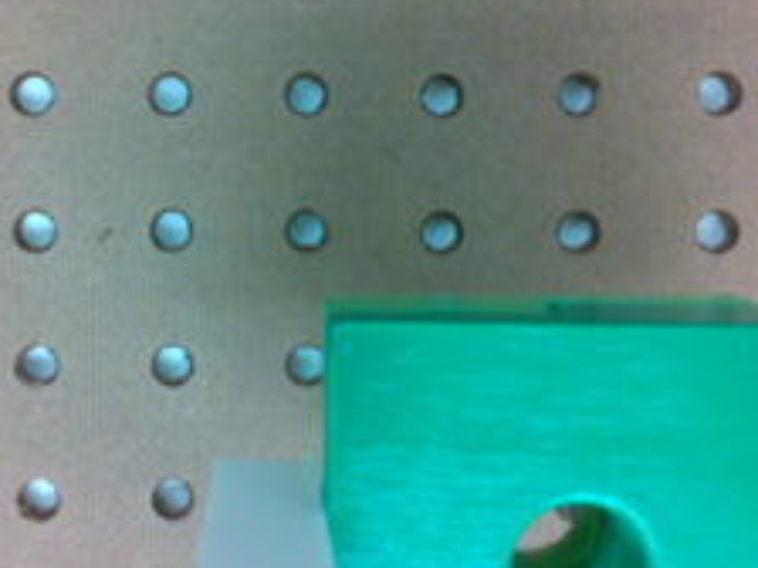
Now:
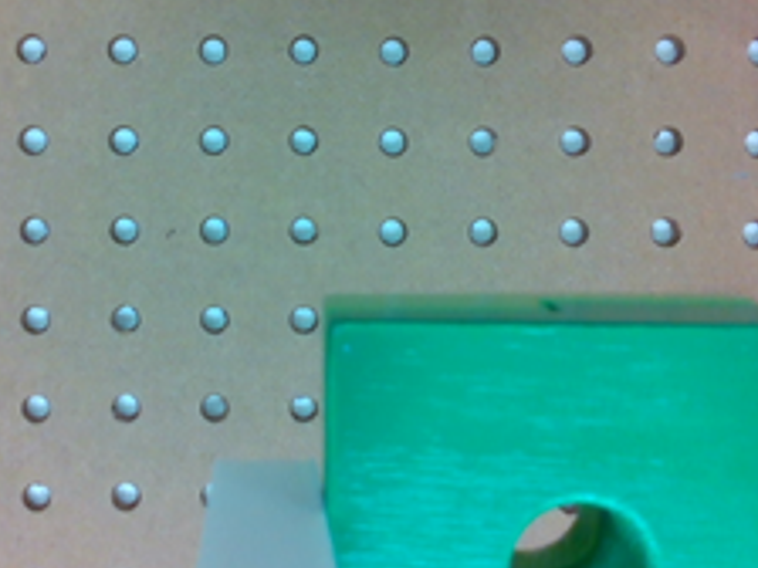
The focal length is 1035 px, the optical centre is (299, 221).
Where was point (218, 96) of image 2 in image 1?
[176, 27]
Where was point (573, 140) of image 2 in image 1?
[715, 93]
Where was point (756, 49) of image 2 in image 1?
out of view
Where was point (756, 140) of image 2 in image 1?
out of view
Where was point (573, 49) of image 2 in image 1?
out of view
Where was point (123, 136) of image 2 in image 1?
[33, 89]
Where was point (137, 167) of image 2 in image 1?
[53, 135]
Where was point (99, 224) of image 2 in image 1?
out of view
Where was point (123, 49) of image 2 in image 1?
out of view
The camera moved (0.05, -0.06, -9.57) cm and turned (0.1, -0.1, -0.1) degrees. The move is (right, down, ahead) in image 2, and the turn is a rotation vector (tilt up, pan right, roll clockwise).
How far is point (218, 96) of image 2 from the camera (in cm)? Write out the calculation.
Match in image 1: (176, 27)
Lens distortion: small
With the camera's turn undone = (176, 27) rotated by (-0.1, 0.1, 0.1) degrees = (178, 29)
Shift in y = 29 − 96 = -67 px
Pixels from centre = 29 − 221 = -192 px
Depth = (focal length × move down − pixels from centre × move ahead) ÷ shift = (1035 × (-0.06) − (-192) × (-9.57)) ÷ (-67) = (-62.1 − 1837.44) ÷ (-67) = -1899.54 ÷ (-67) = 28.4 cm
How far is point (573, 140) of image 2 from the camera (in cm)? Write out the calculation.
Match in image 1: (715, 93)
Lens distortion: small
With the camera's turn undone = (715, 93) rotated by (-0.1, 0.1, 0.1) degrees = (717, 95)
Shift in x = 717 − 573 = 144 px
Pixels from centre = 717 − 299 = 418 px
Depth = (focal length × move right − pixels from centre × move ahead) ÷ shift = (1035 × 0.05 − 418 × (-9.57)) ÷ 144 = (51.75 − (-4000.26)) ÷ 144 = 4052.01 ÷ 144 = 28.1 cm
